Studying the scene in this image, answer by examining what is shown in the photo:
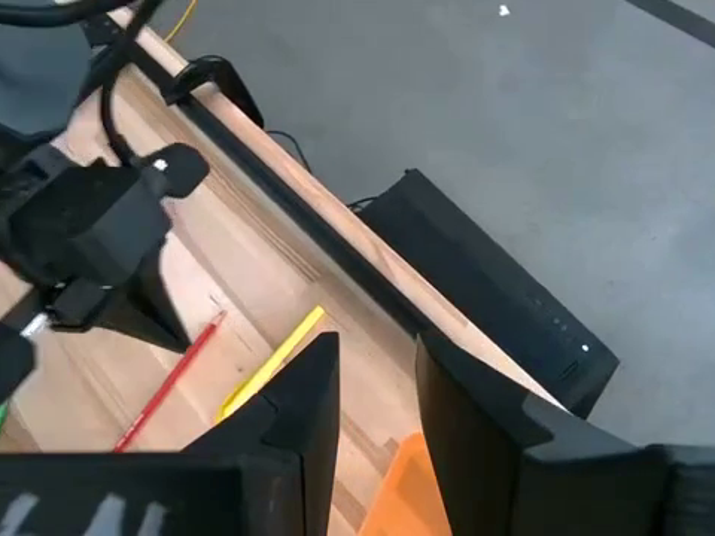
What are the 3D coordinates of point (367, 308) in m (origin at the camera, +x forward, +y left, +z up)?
(0.438, -0.008, -0.037)

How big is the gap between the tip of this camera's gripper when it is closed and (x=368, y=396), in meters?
0.317

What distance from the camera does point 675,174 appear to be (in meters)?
1.351

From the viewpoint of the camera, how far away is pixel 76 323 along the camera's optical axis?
0.282 m

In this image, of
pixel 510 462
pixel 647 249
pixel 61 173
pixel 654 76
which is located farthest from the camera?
pixel 654 76

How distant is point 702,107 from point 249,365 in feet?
5.083

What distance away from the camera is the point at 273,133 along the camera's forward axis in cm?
154.9

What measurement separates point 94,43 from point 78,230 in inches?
17.84

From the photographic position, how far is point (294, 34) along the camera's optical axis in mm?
1689

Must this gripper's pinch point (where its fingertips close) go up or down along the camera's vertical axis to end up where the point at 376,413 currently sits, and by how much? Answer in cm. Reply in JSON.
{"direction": "down", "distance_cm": 10.4}

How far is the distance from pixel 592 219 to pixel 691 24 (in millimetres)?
732

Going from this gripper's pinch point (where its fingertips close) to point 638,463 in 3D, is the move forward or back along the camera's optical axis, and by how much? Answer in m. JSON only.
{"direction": "back", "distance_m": 0.069}

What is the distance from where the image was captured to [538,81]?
4.924 feet

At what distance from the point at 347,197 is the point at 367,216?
1.998ft

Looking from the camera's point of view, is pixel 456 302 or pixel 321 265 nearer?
pixel 321 265

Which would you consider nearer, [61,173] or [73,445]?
[61,173]

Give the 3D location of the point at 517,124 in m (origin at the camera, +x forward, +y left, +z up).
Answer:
(1.462, -0.478, 0.431)

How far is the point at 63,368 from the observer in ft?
1.506

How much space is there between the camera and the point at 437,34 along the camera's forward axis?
1607 millimetres

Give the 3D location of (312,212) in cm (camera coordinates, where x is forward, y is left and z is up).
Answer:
(46.6, 4.4, 5.4)

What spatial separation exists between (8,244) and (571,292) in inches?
50.39

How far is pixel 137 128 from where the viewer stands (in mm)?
538

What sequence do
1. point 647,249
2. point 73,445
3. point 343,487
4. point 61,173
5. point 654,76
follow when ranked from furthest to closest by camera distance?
point 654,76 → point 647,249 → point 73,445 → point 343,487 → point 61,173

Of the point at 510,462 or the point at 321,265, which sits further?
the point at 321,265

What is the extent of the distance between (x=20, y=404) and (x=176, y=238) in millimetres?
220

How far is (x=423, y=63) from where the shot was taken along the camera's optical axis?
157.5 centimetres

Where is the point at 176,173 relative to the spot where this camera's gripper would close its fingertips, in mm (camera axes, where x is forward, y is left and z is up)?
(206, 127, 82)
